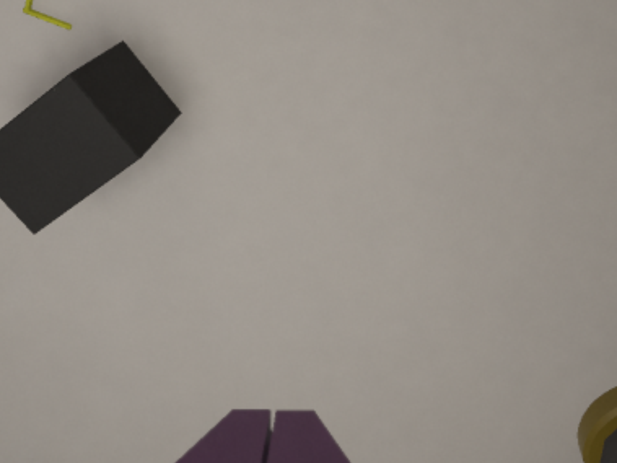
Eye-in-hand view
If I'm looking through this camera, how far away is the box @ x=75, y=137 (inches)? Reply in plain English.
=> Somewhere near 14.2 in.
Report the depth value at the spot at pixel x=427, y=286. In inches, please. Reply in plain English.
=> Estimated at 18.2 in.
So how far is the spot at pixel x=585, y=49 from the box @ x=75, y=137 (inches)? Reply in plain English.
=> It's about 10.6 in.
